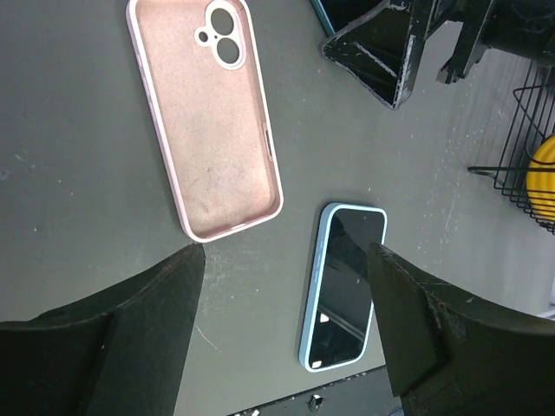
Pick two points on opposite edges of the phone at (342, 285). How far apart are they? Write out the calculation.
Physical span ≈ 15.2 cm
Endpoints: (329, 368), (356, 205)
Span in pixels = √((356 − 329)² + (368 − 205)²) = 165 px
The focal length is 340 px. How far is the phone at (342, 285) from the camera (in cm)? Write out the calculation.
Depth = focal length × physical span / span in pixels = 340 × 15.2 / 165 = 31.3 cm
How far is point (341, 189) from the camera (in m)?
0.300
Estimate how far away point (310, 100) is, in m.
0.268
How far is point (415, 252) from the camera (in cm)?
37.7
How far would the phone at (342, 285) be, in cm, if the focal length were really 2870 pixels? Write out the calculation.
Depth = focal length × physical span / span in pixels = 2870 × 15.2 / 165 = 264.4 cm
